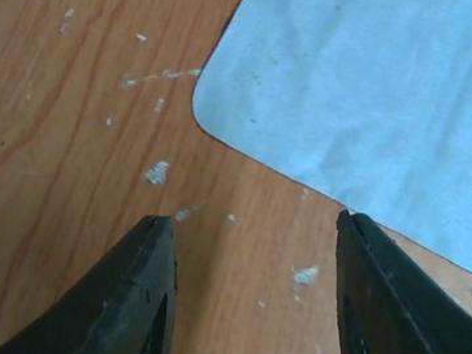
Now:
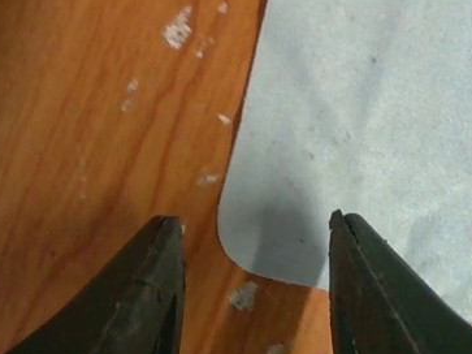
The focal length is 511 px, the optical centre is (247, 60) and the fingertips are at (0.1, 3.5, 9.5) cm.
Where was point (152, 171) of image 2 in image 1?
[85, 77]
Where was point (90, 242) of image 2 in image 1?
[33, 133]
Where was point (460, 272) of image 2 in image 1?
[365, 176]
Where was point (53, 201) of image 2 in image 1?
[4, 101]
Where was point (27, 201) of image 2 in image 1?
out of view
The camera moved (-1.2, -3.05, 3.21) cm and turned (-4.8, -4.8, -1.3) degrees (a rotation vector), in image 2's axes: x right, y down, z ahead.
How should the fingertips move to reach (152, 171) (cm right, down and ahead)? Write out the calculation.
Match in image 1: (85, 77)
Lens distortion: small
Corrected for the turn = (85, 77) rotated by (4.8, 4.8, 1.3) degrees = (131, 31)
Parallax in y = 31 − 171 = -140 px
Pixels from centre = 31 − 60 = -29 px
Depth = (focal length × move down − pixels from centre × move ahead) ÷ parallax = (511 × (-3.05) − (-29) × 3.21) ÷ (-140) = (-1558.55 − (-93.09)) ÷ (-140) = -1465.46 ÷ (-140) = 10.5 cm
Right of the camera = (x − centre x) × depth ÷ focal length = (152 − 247) × 10.5 ÷ 511 = -2.0 cm
Down from the camera = (y − centre y) × depth ÷ focal length = (171 − 60) × 10.5 ÷ 511 = 2.3 cm
Offset = (right, down, depth) − fingertips = (-2.0, 2.3, 10.5) − (0.1, 3.5, 9.5) = (-2.1, -1.2, 1.0) cm
If I closed now, would that point be between the fingertips? maybe
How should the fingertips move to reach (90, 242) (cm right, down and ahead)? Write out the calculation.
Match in image 1: (33, 133)
Lens distortion: small
Corrected for the turn = (33, 133) rotated by (4.8, 4.8, 1.3) degrees = (82, 84)
Parallax in y = 84 − 242 = -158 px
Pixels from centre = 84 − 60 = 24 px
Depth = (focal length × move down − pixels from centre × move ahead) ÷ parallax = (511 × (-3.05) − 24 × 3.21) ÷ (-158) = (-1558.55 − 77.04) ÷ (-158) = -1635.59 ÷ (-158) = 10.4 cm
Right of the camera = (x − centre x) × depth ÷ focal length = (90 − 247) × 10.4 ÷ 511 = -3.2 cm
Down from the camera = (y − centre y) × depth ÷ focal length = (242 − 60) × 10.4 ÷ 511 = 3.7 cm
Offset = (right, down, depth) − fingertips = (-3.2, 3.7, 10.4) − (0.1, 3.5, 9.5) = (-3.3, 0.2, 0.9) cm
If I closed now, would that point be between the fingertips? maybe
